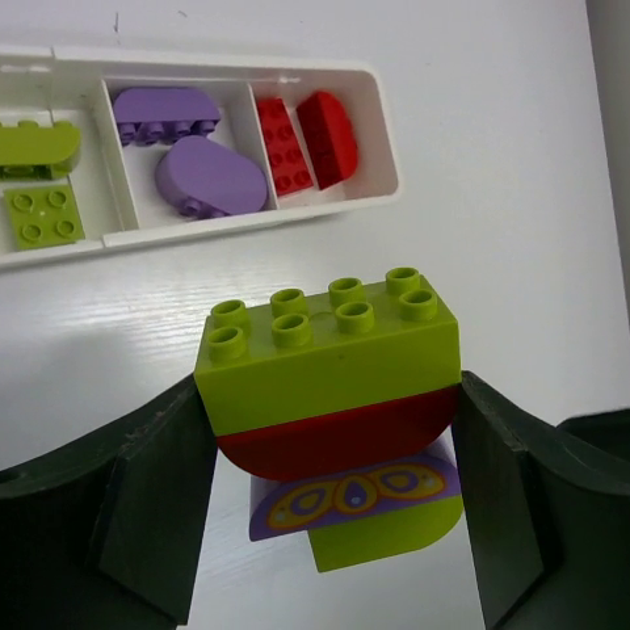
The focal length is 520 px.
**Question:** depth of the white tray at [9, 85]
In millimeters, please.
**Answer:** Roughly 259 millimeters.

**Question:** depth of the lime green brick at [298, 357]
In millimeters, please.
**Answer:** Roughly 120 millimeters.

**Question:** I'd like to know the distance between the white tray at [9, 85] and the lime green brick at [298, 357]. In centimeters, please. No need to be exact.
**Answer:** roughly 25 centimeters

